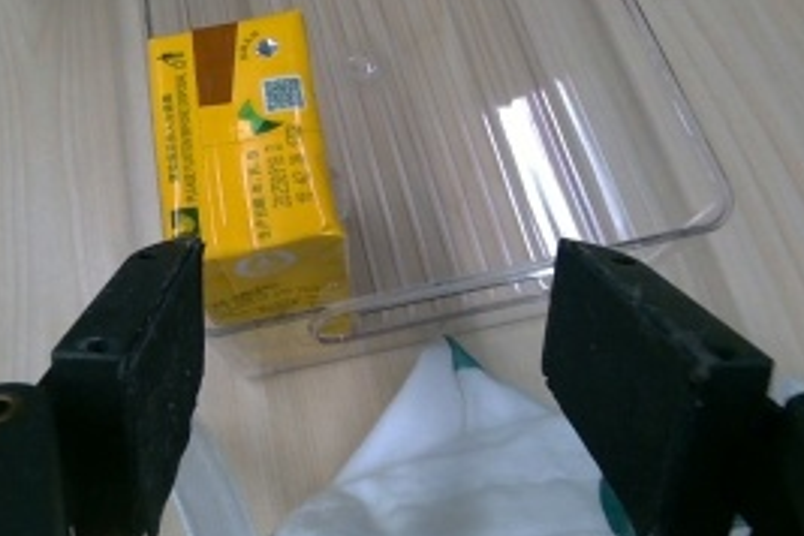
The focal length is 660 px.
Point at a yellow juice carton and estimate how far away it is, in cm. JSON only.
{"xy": [245, 182], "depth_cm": 14.8}
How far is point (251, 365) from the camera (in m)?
0.244
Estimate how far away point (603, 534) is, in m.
0.155
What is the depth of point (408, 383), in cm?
21.2
